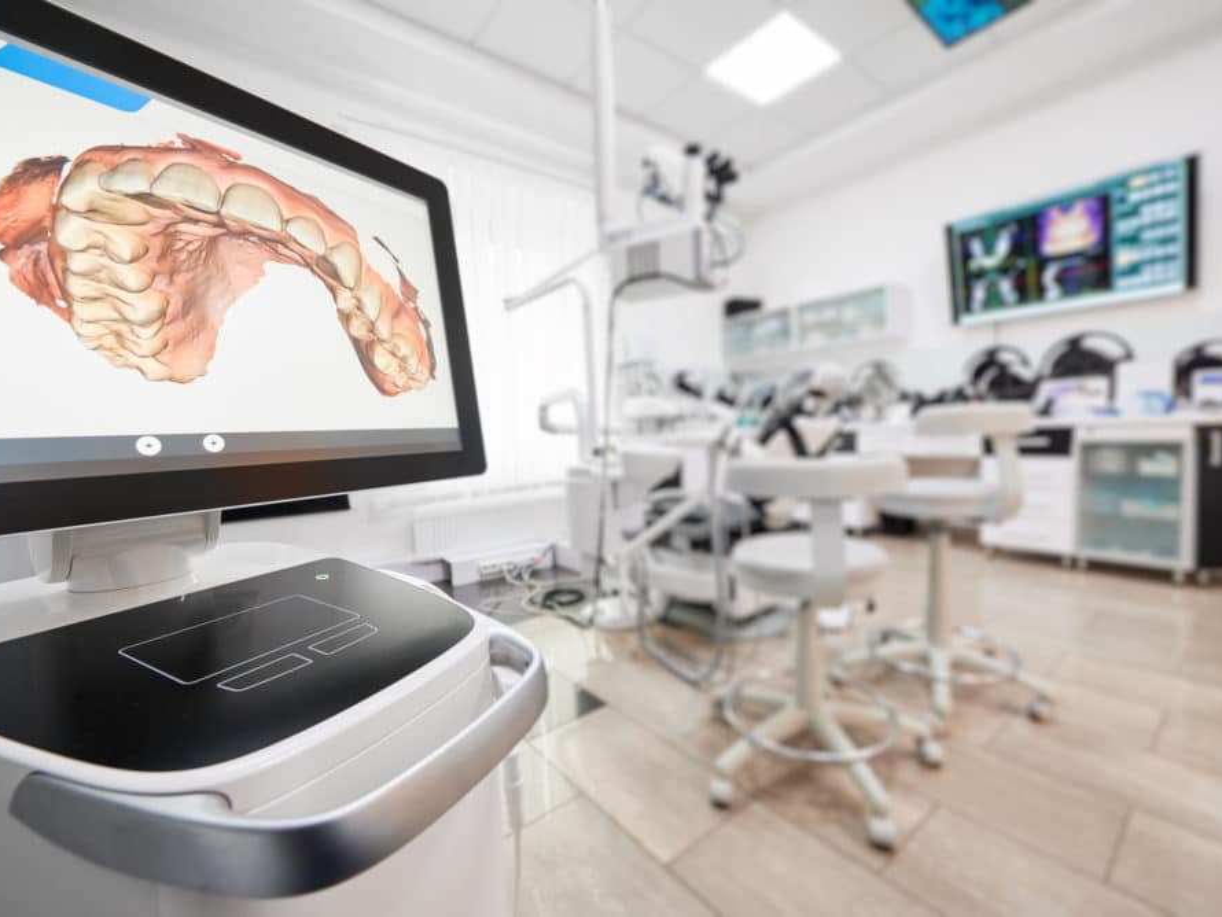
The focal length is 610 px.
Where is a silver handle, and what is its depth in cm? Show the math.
Position in the image: (284, 842)
Endpoints: (52, 842), (537, 714)
Span in the image = √((537 − 52)² + (842 − 714)²) = 502 px
Real span ≈ 29.0 cm
Distance from the camera = focal length × real span / span in the image = 610 × 29.0 / 502 = 35.2 cm
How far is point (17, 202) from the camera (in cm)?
43.8
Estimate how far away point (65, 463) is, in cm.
44.4
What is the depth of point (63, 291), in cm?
45.0
